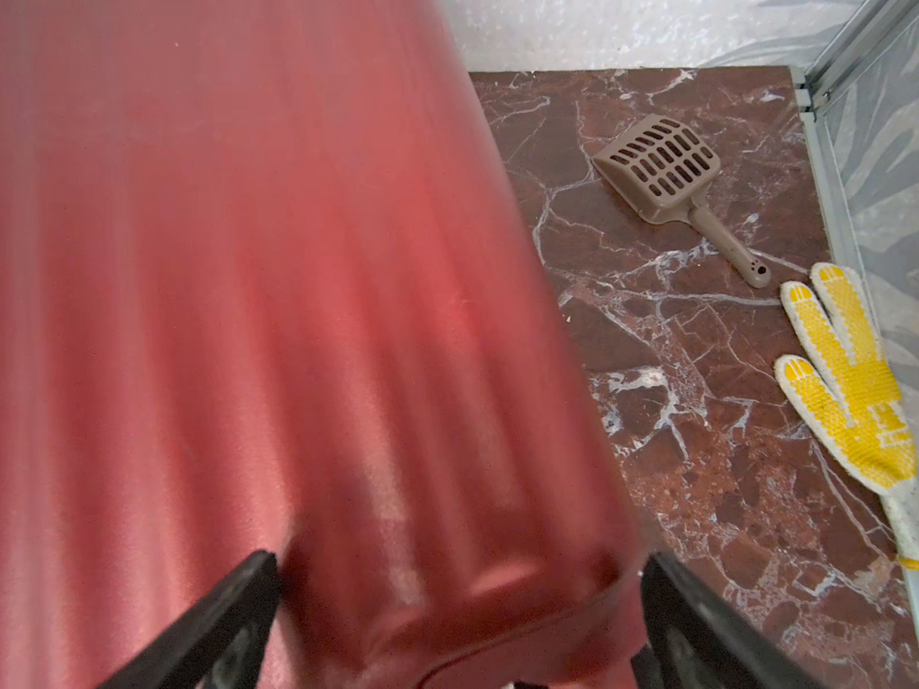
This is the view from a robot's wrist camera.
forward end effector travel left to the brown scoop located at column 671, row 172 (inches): 13.2
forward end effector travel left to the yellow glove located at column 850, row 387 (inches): 8.5
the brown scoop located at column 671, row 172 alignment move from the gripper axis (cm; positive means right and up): (19.9, 6.2)
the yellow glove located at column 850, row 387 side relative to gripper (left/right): right
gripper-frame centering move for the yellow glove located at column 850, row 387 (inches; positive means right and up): (12.9, -3.4)
